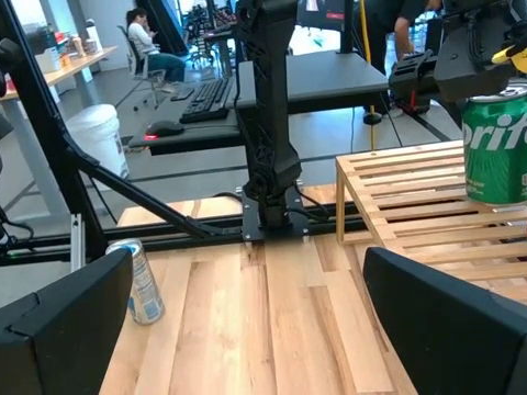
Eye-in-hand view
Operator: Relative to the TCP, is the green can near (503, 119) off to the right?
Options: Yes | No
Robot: Yes
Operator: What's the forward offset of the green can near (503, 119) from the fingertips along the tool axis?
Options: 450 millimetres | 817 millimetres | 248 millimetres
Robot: 248 millimetres
